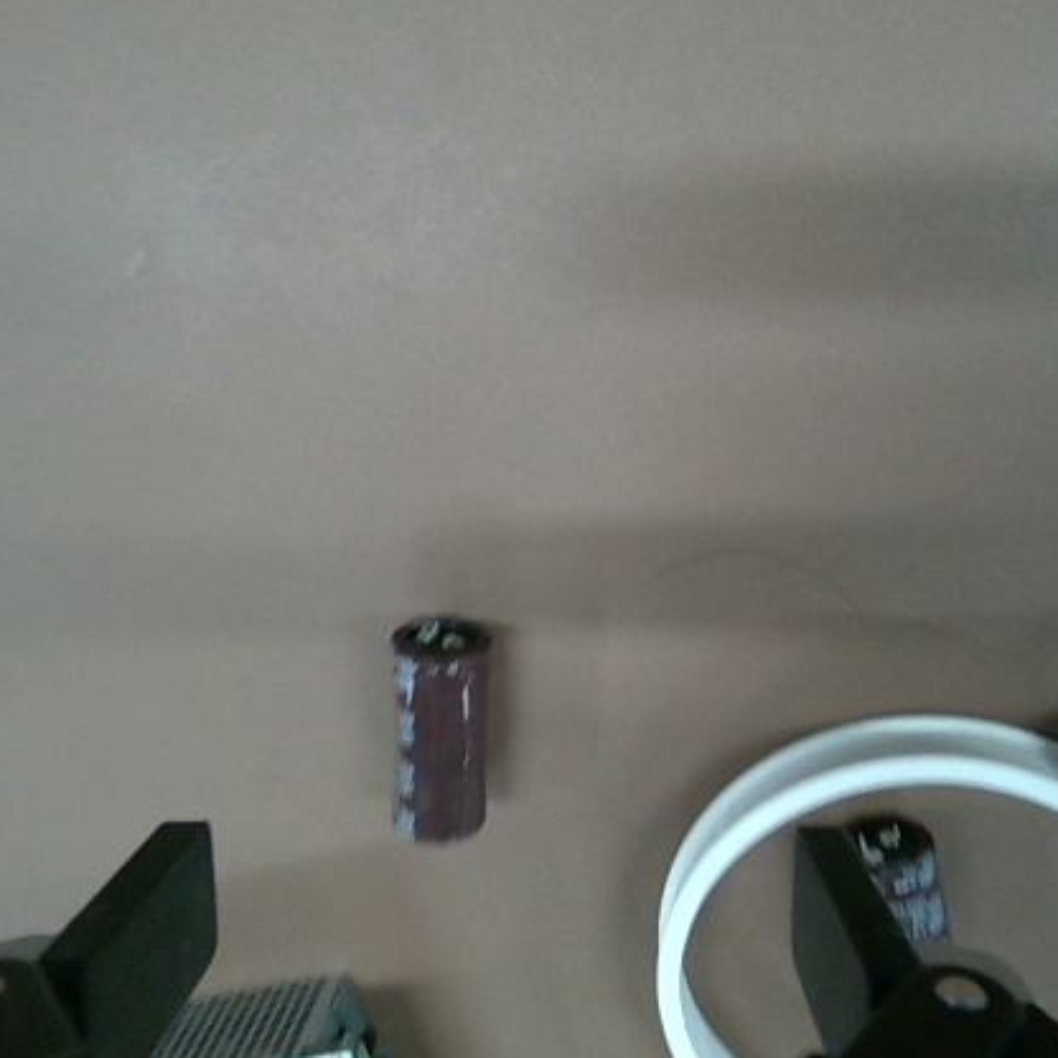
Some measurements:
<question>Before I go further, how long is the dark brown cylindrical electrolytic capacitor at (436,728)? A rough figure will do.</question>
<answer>67 mm</answer>
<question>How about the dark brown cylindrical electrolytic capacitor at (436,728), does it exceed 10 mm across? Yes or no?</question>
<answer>yes</answer>
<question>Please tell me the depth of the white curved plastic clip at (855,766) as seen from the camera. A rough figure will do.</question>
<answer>277 mm</answer>
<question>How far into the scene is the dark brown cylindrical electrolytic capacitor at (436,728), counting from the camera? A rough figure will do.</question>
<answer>283 mm</answer>
